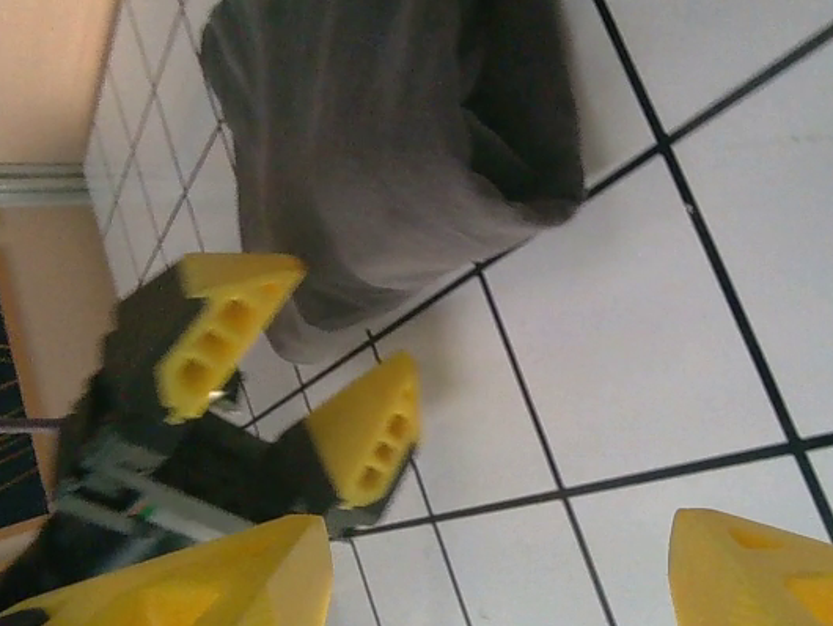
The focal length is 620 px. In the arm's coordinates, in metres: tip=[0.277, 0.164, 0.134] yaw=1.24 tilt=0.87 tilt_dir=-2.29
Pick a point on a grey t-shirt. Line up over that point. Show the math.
Grey t-shirt: at (377, 120)
Going straight down, the gripper lands at: (818, 382)
Gap right in the picture ~ -0.111 m
Gap up in the picture ~ 0.079 m
Picture right, in the arm's axes = (cos(yaw), sin(yaw)) = (cos(1.24), sin(1.24)) = (0.325, 0.946)
Picture up, in the arm's axes = (-sin(yaw), cos(yaw)) = (-0.946, 0.325)
Move = gap right * picture right + gap up * picture up = -0.111 * (0.325, 0.946) + 0.079 * (-0.946, 0.325) = (-0.111, -0.079) m
New position = tip + move = (0.277, 0.164) + (-0.111, -0.079) = (0.166, 0.085) m
Distance to move = sqrt((-0.111)**2 + (-0.079)**2) = 0.136 m
Lined up before moving (within 0.02 m)? 0.136 >= 0.02, so no
